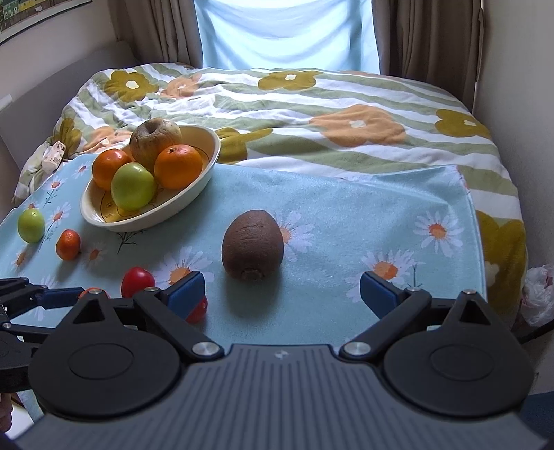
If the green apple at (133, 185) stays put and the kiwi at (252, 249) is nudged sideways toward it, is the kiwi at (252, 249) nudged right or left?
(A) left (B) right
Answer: A
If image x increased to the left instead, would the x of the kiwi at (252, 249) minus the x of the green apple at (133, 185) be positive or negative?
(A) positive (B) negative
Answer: B
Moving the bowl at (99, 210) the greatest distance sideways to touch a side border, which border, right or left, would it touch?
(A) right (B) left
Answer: A
